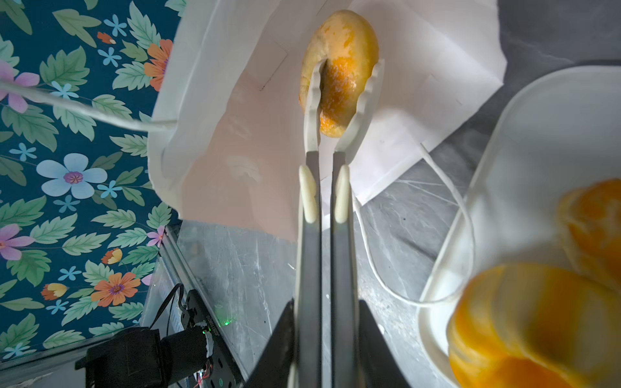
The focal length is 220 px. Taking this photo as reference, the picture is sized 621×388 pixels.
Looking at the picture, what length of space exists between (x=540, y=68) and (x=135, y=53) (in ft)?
2.016

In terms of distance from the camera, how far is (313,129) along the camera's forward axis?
4.53 inches

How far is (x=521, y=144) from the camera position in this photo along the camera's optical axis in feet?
0.524

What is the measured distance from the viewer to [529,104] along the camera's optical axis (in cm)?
15.9

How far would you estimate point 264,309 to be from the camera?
1.031ft

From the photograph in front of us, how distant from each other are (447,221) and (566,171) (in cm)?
8.0

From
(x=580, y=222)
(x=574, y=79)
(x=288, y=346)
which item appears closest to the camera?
(x=288, y=346)

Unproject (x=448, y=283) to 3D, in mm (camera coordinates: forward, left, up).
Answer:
(179, -101, -74)

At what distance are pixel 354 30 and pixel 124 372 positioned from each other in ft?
1.396

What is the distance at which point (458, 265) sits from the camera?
176 millimetres

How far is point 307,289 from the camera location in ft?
0.243

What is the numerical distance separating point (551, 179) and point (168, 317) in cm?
67.4

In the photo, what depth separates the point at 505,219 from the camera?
6.36 inches

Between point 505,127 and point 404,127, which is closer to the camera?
point 505,127

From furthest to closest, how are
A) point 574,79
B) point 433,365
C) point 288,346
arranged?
1. point 433,365
2. point 574,79
3. point 288,346

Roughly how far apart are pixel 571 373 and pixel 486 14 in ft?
0.765

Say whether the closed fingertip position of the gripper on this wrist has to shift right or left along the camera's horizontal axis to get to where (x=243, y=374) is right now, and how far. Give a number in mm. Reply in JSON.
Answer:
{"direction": "left", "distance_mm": 122}

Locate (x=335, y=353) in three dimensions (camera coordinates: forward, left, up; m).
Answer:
(0.065, -0.003, -0.046)

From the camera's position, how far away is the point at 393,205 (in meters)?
0.216

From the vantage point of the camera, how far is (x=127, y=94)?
1.437ft

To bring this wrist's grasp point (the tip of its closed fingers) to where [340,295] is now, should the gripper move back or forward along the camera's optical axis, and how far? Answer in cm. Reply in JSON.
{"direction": "back", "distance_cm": 2.3}

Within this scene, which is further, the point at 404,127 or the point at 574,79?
the point at 404,127

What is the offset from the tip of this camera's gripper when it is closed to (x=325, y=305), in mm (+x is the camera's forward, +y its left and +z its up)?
(153, -1, -75)

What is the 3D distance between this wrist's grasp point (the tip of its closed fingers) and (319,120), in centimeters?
9.0

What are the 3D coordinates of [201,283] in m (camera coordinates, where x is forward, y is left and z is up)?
(0.433, 0.246, -0.179)

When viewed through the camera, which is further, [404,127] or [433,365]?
[404,127]

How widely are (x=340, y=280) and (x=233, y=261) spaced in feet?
1.165
